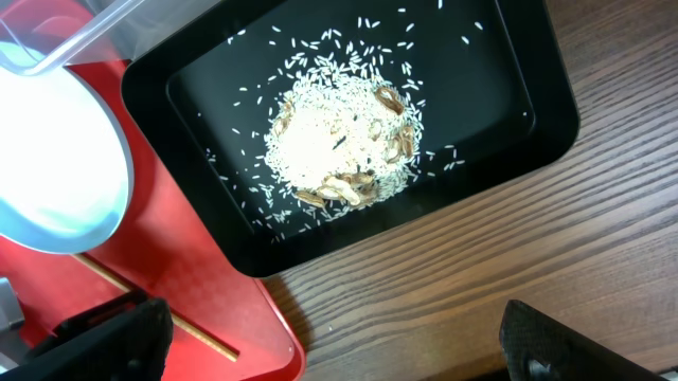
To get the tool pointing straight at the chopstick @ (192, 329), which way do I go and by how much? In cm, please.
15.2 cm left, 21.1 cm down.
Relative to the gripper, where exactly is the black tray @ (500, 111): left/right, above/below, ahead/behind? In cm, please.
12.0 cm right, 1.9 cm up, 18.2 cm forward.
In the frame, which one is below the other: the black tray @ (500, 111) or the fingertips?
The fingertips.
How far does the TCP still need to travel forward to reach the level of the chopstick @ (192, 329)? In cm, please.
About 19.2 cm.
